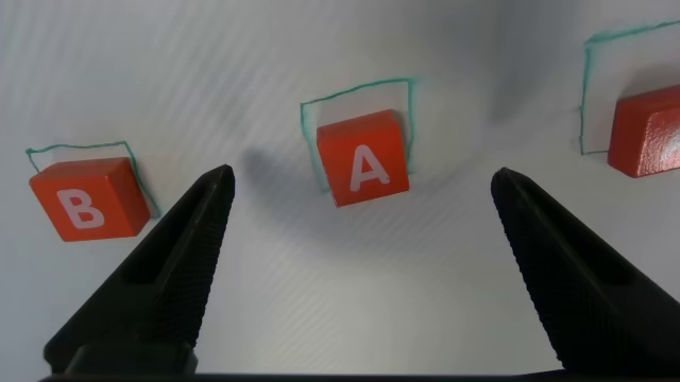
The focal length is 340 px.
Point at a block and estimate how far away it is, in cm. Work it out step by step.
Location: (86, 190)
Opposite edges: (86, 160), (93, 239)
Span in pixels = √((93 − 86)² + (239 − 160)²) = 79 px
Actual span ≈ 3.2 cm
Depth = focal length × actual span / span in pixels = 340 × 3.2 / 79 = 13.8 cm
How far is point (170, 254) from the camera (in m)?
0.087
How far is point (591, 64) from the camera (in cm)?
12.6
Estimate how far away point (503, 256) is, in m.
0.170
